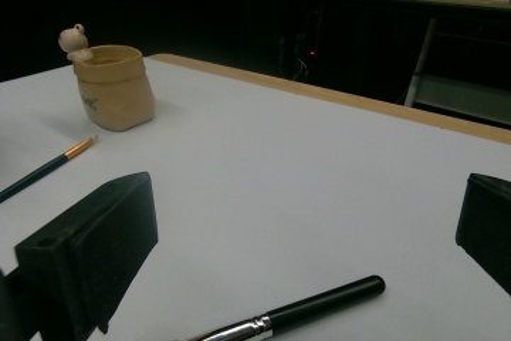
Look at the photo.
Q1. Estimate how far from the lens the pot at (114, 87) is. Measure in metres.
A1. 0.320 m

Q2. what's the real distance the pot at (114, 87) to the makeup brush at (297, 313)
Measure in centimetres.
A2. 28.9 cm

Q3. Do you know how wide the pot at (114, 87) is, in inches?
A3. 2.8 in

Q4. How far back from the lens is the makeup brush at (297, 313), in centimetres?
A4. 16.3 cm

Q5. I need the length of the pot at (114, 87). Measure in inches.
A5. 4.0 in

